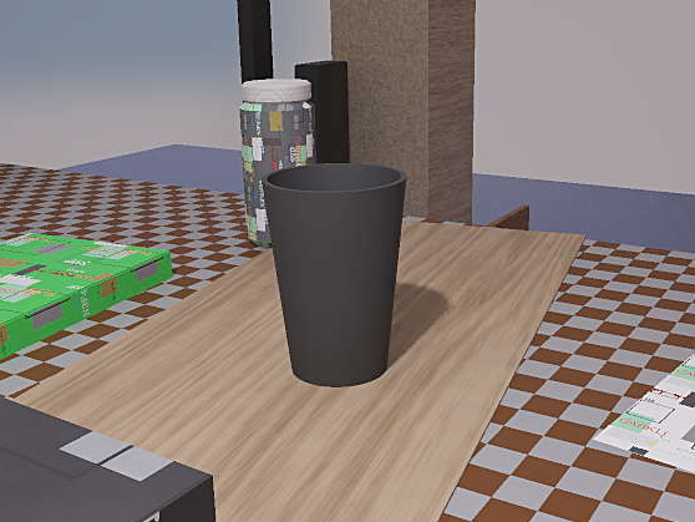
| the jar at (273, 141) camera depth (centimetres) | 70.0 |
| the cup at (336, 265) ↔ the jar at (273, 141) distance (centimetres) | 27.9 |
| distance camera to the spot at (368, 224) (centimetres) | 44.0 |
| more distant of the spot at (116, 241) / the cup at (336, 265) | spot at (116, 241) |
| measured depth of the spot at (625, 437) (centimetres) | 41.5 |
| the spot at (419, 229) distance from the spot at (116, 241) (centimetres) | 26.8 |
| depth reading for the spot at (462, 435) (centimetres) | 41.9 |
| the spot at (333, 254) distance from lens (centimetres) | 44.2 |
